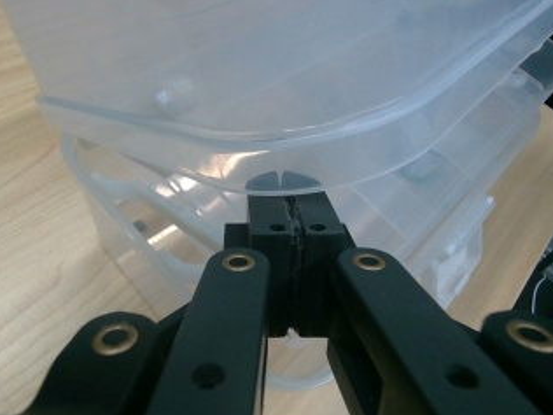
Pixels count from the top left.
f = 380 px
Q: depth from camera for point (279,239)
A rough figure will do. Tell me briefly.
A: Its depth is about 86 millimetres.
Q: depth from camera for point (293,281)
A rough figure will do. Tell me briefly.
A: Its depth is about 89 millimetres.
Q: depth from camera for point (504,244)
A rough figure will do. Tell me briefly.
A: Its depth is about 371 millimetres.
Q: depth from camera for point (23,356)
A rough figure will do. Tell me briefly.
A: Its depth is about 218 millimetres.
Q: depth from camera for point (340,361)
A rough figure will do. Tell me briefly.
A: Its depth is about 76 millimetres.
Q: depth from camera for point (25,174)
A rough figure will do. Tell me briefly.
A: Its depth is about 280 millimetres.
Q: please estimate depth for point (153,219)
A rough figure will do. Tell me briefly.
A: 284 millimetres or so.
